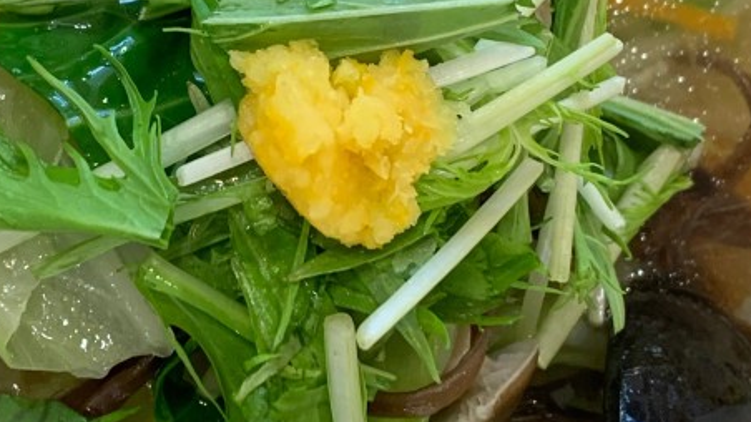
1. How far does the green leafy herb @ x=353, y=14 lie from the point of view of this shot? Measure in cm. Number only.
22.1
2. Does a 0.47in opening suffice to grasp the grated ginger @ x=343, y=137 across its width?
Nope
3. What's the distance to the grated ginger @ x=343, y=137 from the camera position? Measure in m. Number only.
0.214
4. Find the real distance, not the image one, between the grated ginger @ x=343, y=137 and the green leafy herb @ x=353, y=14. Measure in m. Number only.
0.016
